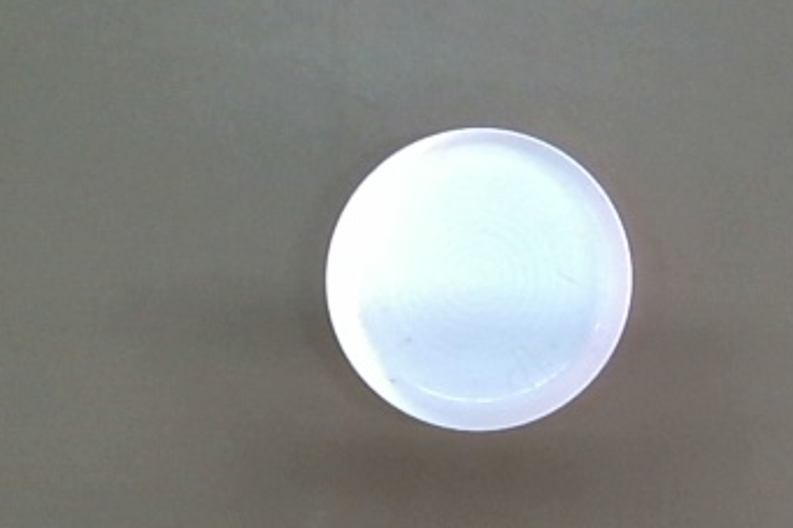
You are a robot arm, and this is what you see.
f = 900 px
From the lens, the white plate @ (477, 270) is about 56 centimeters away.
Measured across, the white plate @ (477, 270) comes to 19 centimeters.
